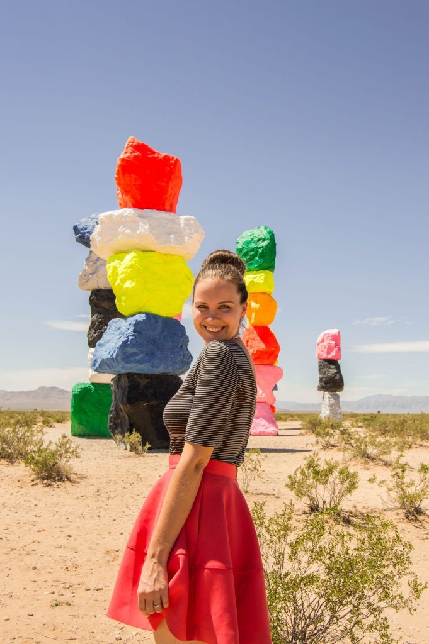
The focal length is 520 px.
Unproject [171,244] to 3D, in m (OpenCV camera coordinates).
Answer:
(-0.76, -1.35, 9.15)

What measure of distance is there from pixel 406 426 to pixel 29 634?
43.8ft

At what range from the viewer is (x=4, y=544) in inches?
174

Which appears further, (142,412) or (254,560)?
(142,412)

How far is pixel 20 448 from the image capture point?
807 cm

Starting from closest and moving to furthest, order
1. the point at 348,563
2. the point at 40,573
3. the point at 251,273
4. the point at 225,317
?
1. the point at 225,317
2. the point at 348,563
3. the point at 40,573
4. the point at 251,273

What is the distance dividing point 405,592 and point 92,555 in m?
2.45

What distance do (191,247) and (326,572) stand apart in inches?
274

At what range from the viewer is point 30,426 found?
8.79m

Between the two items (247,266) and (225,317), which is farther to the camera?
(247,266)

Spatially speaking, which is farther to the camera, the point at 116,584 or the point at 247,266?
the point at 247,266

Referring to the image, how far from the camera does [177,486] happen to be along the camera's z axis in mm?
1523

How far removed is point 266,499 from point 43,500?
2585mm

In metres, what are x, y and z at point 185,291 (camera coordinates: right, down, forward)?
(-0.52, -0.55, 9.44)

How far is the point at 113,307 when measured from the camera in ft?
40.6

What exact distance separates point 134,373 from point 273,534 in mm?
6440

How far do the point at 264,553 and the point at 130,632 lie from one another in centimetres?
103

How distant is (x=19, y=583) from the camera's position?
3709 millimetres

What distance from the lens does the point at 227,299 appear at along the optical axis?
1.79m

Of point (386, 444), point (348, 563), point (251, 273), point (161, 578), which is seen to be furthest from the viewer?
point (251, 273)

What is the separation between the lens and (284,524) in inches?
122

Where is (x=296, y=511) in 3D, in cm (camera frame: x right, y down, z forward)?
(93, 215, 589)

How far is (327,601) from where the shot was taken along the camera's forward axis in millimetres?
2787
